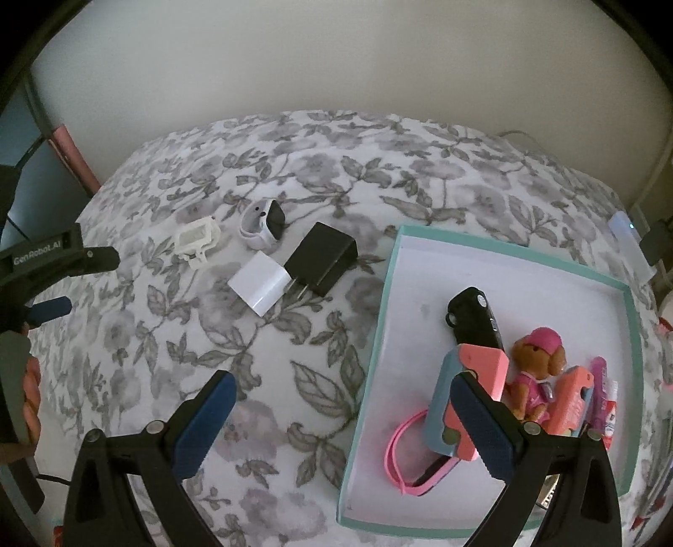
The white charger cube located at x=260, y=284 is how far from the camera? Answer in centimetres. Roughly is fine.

20cm

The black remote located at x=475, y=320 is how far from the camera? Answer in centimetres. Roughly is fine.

16cm

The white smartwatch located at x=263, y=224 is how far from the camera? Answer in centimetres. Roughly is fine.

23cm

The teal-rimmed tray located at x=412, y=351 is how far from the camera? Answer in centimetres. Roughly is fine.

19cm

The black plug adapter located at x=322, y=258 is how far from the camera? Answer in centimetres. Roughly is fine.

21cm

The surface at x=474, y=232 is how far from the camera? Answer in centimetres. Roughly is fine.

23cm

